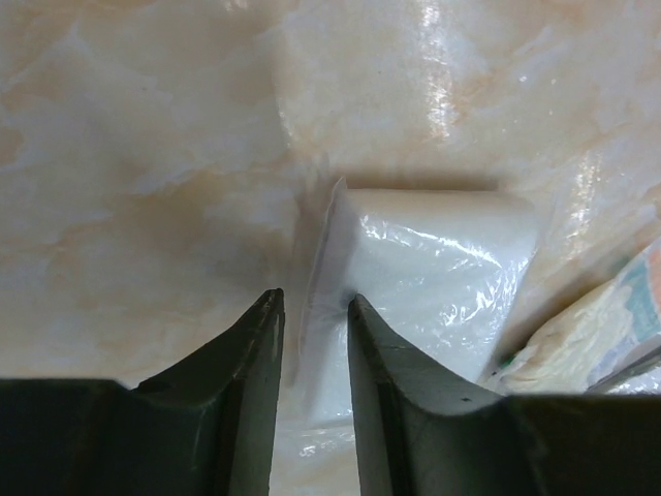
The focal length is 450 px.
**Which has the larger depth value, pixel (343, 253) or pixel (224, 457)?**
pixel (343, 253)

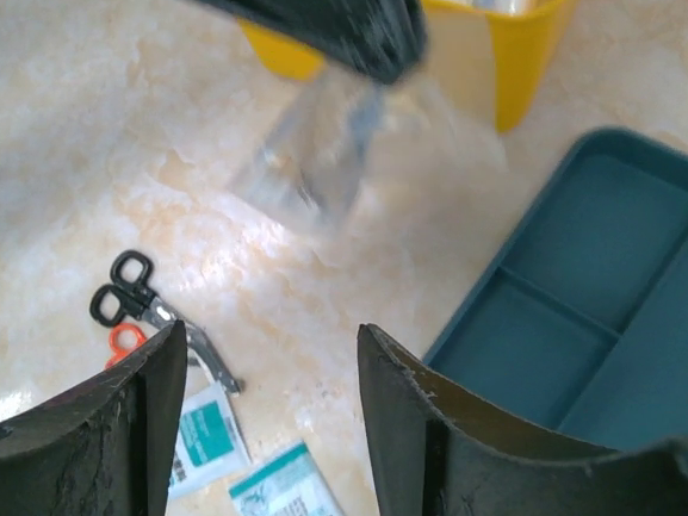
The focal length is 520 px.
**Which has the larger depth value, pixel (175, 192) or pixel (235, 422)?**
pixel (175, 192)

